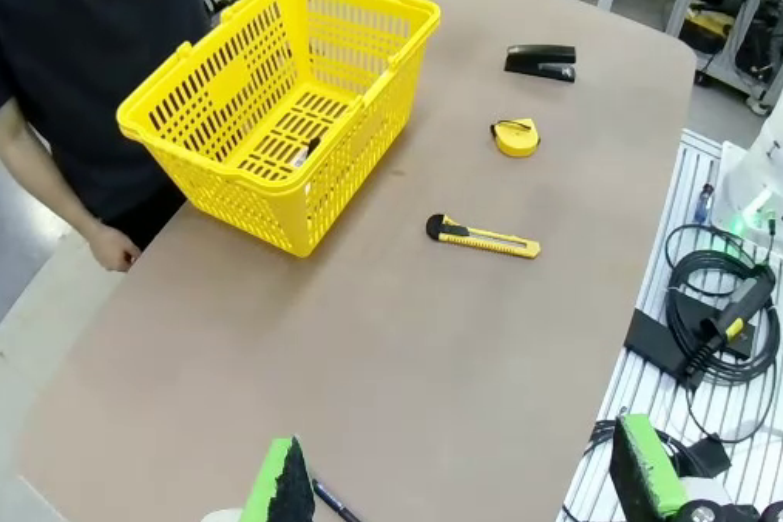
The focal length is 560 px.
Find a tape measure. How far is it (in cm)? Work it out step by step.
Pixel: (516, 139)
Edges: (494, 138), (538, 138)
Size in the image = 538 - 494 = 44 px
Real size ≈ 6.3 cm
Distance from the camera = focal length · real size / size in the image = 560 · 6.3 / 44 = 80.2 cm
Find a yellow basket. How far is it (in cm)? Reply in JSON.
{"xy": [269, 119], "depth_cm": 78.7}
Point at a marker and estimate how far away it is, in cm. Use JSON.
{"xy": [335, 505], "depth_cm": 52.4}
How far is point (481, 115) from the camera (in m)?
0.820
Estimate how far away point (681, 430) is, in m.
0.722
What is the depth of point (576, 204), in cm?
74.0
